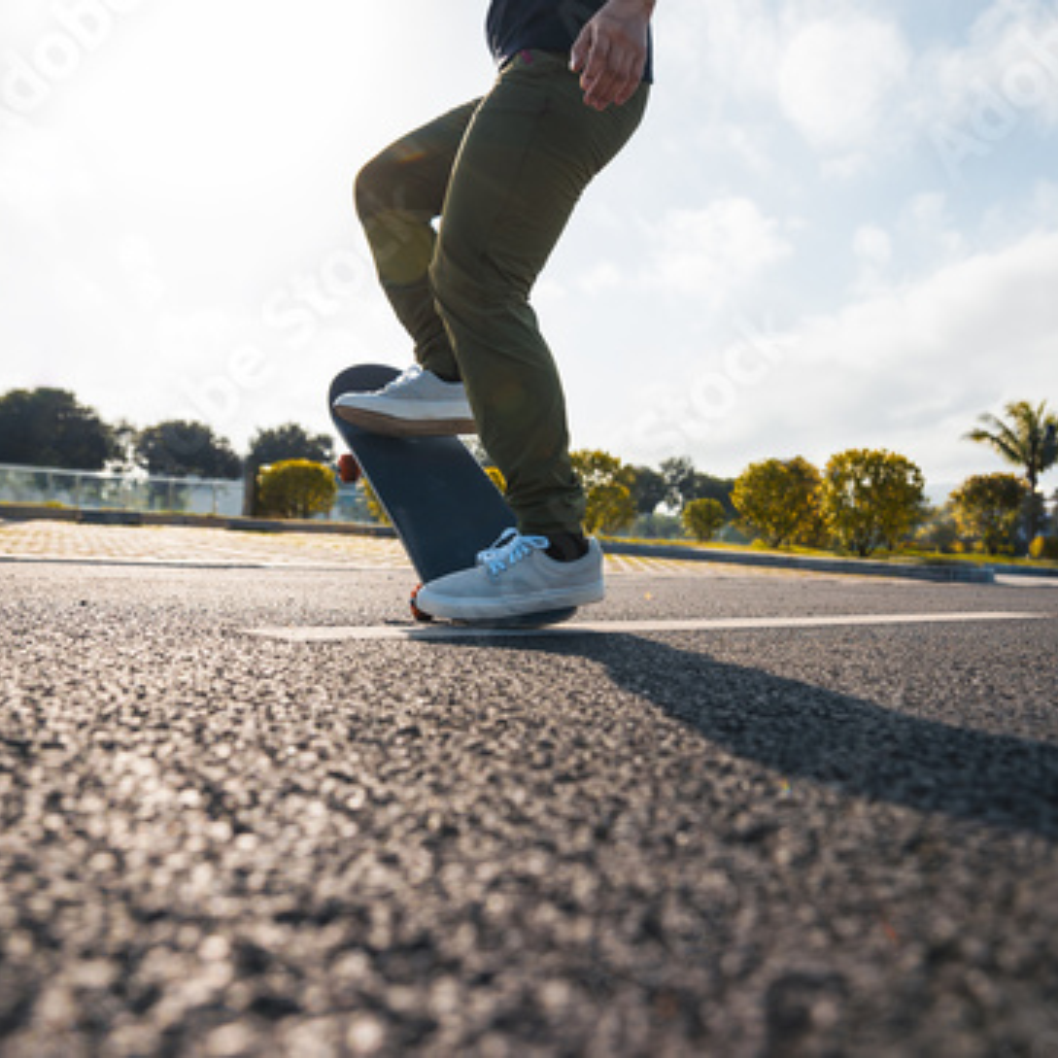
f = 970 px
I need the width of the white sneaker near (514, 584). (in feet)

0.4 feet.

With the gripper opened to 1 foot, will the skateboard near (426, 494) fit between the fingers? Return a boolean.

True

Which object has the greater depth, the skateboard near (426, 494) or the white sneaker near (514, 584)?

The skateboard.

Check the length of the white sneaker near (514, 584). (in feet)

0.9 feet.

